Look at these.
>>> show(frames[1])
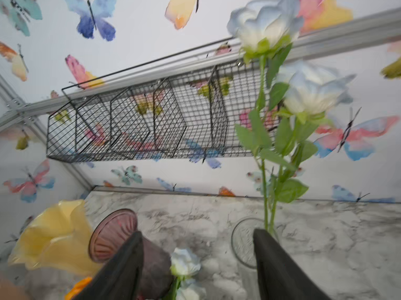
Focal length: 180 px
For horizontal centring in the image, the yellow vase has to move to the right.
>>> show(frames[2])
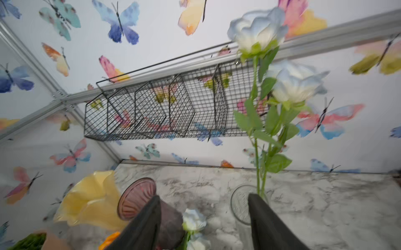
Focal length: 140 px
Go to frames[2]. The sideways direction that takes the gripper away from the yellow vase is right.
